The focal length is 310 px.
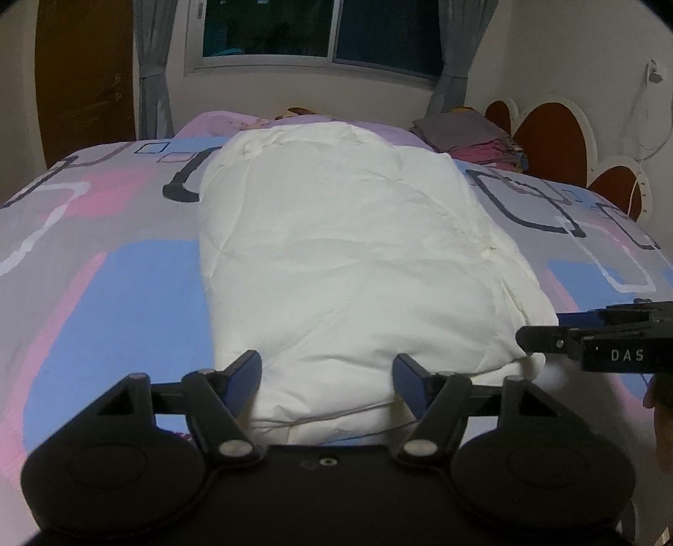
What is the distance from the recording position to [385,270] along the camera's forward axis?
0.538 feet

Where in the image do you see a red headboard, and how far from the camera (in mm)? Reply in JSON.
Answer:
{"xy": [555, 139], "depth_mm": 1239}

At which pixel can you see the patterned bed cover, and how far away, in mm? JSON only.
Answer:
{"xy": [105, 294], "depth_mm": 228}

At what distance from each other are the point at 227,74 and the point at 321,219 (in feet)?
6.22

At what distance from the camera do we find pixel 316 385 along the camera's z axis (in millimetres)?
138

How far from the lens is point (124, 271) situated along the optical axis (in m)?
0.25

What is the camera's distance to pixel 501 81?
5.356 ft

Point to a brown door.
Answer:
[84,80]

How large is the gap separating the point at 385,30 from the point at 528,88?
3.252ft

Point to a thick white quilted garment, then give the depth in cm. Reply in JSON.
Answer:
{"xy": [345, 261], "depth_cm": 16.8}

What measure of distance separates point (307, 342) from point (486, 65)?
7.848 feet

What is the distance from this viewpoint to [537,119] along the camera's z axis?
4.386 ft

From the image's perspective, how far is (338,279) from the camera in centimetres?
16.0

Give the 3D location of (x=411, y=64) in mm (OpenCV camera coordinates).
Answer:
(512, -1444, 1634)

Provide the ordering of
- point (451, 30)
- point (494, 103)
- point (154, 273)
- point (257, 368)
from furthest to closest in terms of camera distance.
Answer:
point (494, 103) > point (451, 30) > point (154, 273) > point (257, 368)

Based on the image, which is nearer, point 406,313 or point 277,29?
point 406,313

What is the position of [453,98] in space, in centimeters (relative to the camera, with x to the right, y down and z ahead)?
(81.5, -125.9, 172.3)

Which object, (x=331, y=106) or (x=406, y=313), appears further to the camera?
(x=331, y=106)

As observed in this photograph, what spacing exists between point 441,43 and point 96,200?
2186mm

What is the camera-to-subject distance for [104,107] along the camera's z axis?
1.34m

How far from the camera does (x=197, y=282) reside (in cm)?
25.9

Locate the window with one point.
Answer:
[319, 33]
